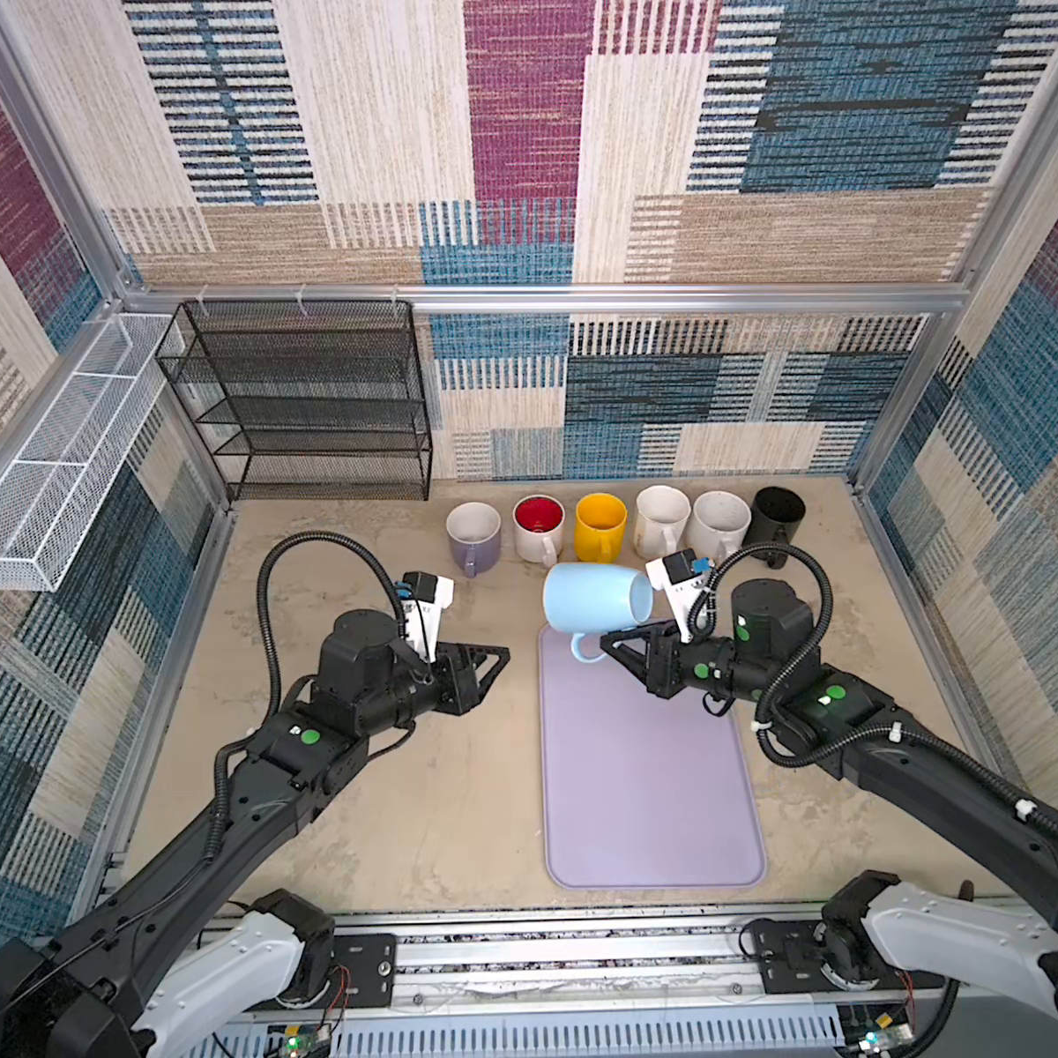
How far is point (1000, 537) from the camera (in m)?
0.927
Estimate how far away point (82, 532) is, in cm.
72.2
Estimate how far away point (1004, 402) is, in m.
0.905
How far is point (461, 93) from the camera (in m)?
0.770
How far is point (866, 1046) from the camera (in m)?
0.709
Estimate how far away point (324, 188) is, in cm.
85.7
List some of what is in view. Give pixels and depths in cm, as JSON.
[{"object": "black mug", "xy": [777, 510], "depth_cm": 107.0}, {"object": "white wire mesh basket", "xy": [26, 537], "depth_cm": 71.3}, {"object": "black wire shelf rack", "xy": [294, 400], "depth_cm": 112.4}]
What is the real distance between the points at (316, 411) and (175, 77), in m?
0.489
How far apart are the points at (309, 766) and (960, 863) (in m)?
0.508
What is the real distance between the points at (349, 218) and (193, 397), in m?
0.430
